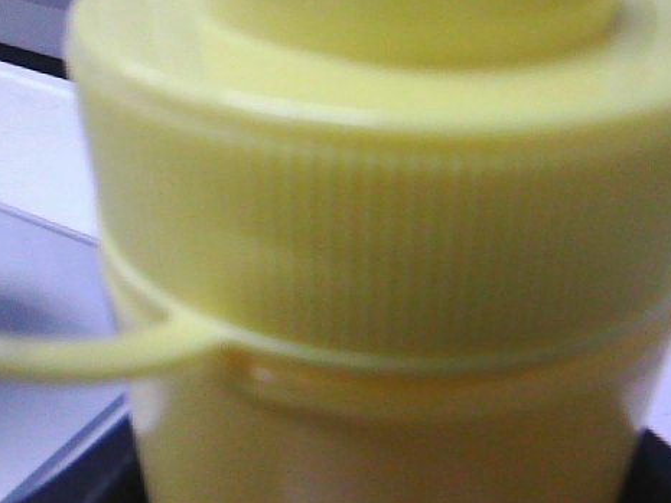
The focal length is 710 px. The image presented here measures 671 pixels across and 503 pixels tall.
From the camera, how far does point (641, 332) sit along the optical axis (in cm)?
6.5

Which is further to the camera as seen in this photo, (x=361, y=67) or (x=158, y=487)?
(x=158, y=487)

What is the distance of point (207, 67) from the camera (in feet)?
0.166

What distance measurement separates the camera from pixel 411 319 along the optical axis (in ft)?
0.162

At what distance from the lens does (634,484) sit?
0.261ft

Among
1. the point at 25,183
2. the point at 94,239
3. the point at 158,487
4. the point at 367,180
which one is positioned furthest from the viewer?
the point at 25,183

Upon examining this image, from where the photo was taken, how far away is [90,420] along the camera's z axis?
0.641 feet

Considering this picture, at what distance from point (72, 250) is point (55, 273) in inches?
0.58

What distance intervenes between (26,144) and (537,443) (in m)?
0.411

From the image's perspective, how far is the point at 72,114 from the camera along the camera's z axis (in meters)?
0.449

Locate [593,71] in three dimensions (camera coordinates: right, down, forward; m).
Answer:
(0.022, -0.015, 0.059)

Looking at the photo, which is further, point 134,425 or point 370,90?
point 134,425

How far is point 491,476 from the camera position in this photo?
6.0cm

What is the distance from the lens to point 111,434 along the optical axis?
8.4cm

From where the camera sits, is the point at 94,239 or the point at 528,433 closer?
the point at 528,433

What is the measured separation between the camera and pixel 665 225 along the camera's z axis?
0.062 meters

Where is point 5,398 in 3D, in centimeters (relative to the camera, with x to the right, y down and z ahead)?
(-9.1, 4.1, 20.3)

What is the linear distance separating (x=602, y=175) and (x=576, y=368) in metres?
0.019

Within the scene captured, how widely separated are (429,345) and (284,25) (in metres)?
0.026

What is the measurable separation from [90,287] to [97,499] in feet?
0.594

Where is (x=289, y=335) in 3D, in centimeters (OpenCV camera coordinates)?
(-0.3, 0.6, 5.2)

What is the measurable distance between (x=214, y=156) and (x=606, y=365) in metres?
0.040

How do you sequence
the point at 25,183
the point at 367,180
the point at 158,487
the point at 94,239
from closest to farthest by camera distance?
the point at 367,180
the point at 158,487
the point at 94,239
the point at 25,183
